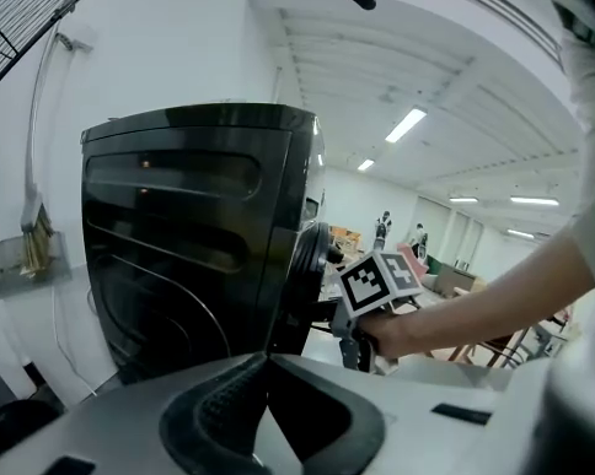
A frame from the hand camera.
closer one? the spot at pixel <320, 106> / the spot at pixel <333, 238> -> the spot at pixel <320, 106>
If I drew a straight line from the spot at pixel <320, 106> to the spot at pixel <100, 259>, how long would it be? [feet] -> 12.9 ft
camera to the spot at pixel <185, 157> longer than camera to the spot at pixel <119, 328>? Answer yes or no. -> no
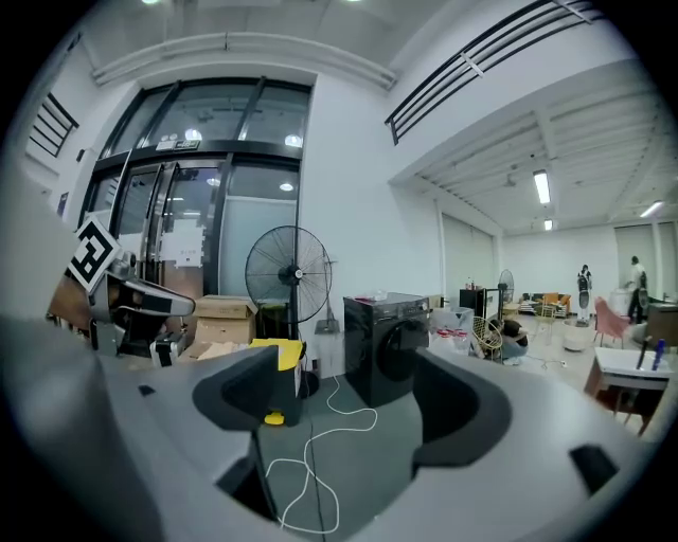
closer one? the spot at pixel <207, 326> / the spot at pixel <426, 202> -> the spot at pixel <207, 326>
If I drew a straight line from the spot at pixel <203, 193> to the spot at pixel <207, 326>, how long would it be? [feet] -> 5.1 ft
camera to the spot at pixel <357, 371> longer than camera to the spot at pixel <203, 193>? Answer yes or no. -> no
